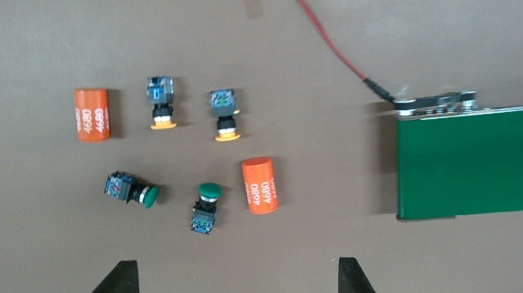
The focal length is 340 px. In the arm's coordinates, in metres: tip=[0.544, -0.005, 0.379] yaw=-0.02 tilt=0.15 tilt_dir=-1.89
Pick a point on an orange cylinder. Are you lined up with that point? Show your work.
Orange cylinder: at (262, 202)
Going straight down, the gripper lands at: (266, 120)
Error right in the picture ≈ -0.006 m
Error up in the picture ≈ -0.120 m
Picture right, in the arm's axes = (cos(yaw), sin(yaw)) = (cos(-0.02), sin(-0.02)) = (1.000, -0.020)
Picture up, in the arm's axes = (-sin(yaw), cos(yaw)) = (0.020, 1.000)
Move = error right × picture right + error up × picture up = -0.006 × (1.000, -0.020) + (-0.120) × (0.020, 1.000) = (-0.008, -0.120) m
New position = tip + move = (0.544, -0.005) + (-0.008, -0.120) = (0.536, -0.125) m
Length of the move = √((-0.008)² + (-0.120)²) = 0.120 m
Lined up (within 0.02 m)? 0.120 ≥ 0.02, so no
